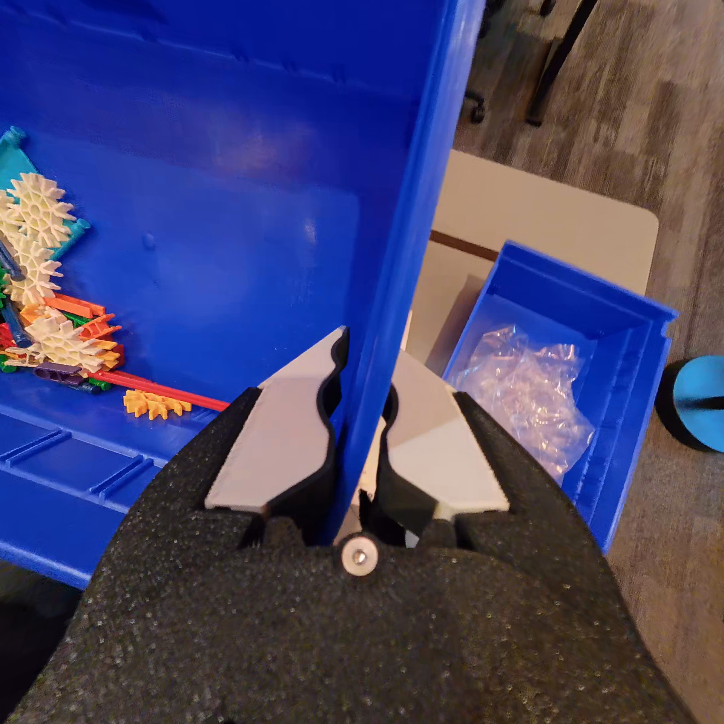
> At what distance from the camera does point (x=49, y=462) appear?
about 14.2 centimeters
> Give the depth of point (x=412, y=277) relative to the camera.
about 6.9 centimeters
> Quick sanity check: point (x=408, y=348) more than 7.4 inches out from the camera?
yes
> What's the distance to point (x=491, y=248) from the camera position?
about 47.7 centimeters
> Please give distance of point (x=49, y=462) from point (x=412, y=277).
about 18.6 centimeters
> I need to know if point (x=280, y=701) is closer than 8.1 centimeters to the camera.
yes
